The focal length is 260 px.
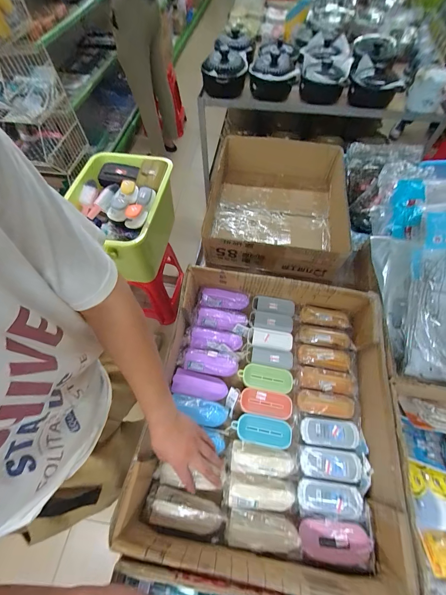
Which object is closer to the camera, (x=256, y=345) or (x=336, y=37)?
(x=256, y=345)

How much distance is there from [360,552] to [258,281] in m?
0.583

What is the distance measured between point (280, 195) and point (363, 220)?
1.012 feet

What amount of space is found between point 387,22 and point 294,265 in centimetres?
141.1

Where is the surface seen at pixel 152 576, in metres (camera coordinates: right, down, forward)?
(-0.109, 0.431, 0.392)

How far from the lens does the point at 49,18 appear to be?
5.951 ft

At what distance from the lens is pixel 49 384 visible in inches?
10.97

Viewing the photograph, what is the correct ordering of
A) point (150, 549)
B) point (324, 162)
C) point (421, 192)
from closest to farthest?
point (150, 549) < point (421, 192) < point (324, 162)

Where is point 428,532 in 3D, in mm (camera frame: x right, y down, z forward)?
(392, 448, 491)

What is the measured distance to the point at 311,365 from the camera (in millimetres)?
662

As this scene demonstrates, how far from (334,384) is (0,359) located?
0.637 m

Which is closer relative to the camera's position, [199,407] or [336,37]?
[199,407]

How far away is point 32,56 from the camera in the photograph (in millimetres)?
1428

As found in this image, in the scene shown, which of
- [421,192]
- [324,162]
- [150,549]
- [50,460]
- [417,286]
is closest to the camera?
[50,460]

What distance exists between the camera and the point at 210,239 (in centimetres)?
76.0

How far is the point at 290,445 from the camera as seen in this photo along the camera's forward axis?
0.574 metres

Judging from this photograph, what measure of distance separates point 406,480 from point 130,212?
1024 mm

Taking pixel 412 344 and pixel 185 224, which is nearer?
pixel 412 344

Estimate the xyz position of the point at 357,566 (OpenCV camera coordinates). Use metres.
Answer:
(0.248, 0.494, 0.472)

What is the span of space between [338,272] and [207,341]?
496 millimetres

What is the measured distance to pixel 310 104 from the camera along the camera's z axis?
1.240 meters

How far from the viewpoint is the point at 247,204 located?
97.9 centimetres

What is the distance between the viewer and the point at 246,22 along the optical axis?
1.828m
